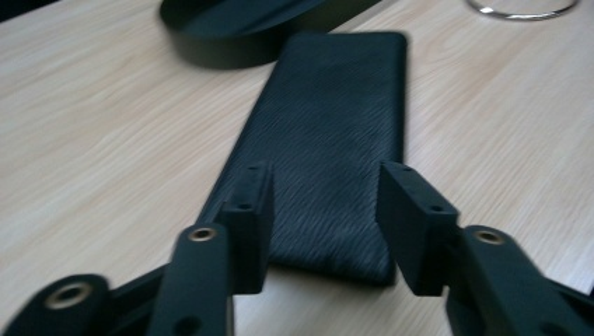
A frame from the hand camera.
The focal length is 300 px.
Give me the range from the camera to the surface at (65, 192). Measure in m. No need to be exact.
Roughly 0.19 metres.

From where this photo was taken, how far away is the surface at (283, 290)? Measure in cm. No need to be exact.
I'd estimate 14 centimetres.

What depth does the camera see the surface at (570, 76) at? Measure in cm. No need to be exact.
Approximately 20 centimetres.

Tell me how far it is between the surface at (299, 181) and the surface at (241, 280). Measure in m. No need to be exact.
Somewhere around 0.08 metres.

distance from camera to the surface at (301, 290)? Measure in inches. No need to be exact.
The surface at (301, 290) sits about 5 inches away.

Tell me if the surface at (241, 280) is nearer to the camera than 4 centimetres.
no

